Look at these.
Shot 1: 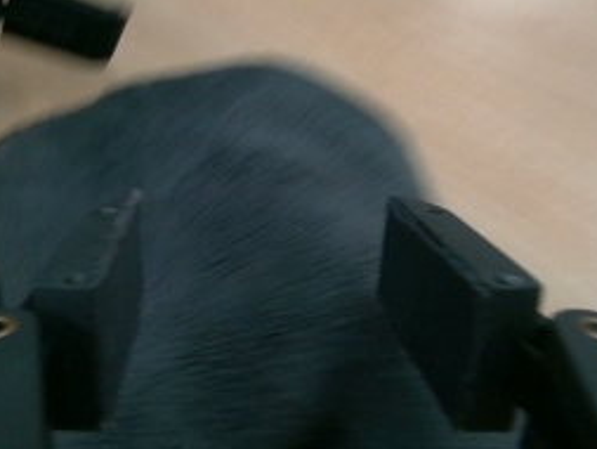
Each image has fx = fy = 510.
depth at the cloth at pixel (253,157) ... 19 centimetres.
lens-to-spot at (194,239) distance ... 17 centimetres.
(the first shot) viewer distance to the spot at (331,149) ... 20 centimetres.
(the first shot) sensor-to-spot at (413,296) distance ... 9 centimetres.
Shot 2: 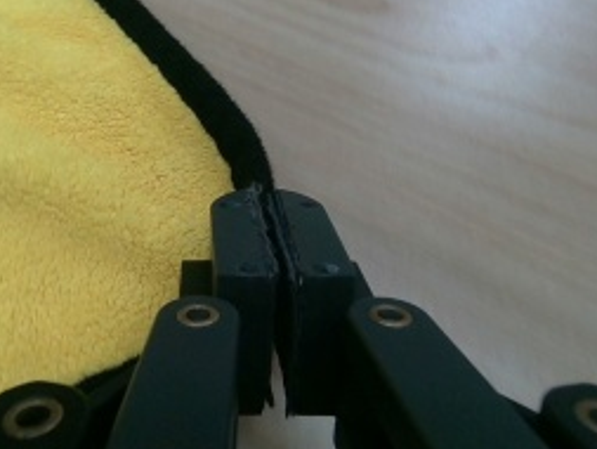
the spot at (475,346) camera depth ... 12 centimetres.
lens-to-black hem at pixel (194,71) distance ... 14 centimetres.
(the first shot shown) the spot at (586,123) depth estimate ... 24 centimetres.
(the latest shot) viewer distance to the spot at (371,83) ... 15 centimetres.
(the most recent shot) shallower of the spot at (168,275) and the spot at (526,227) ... The spot at (168,275).
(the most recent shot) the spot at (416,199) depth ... 13 centimetres.
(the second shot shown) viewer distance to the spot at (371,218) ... 13 centimetres.
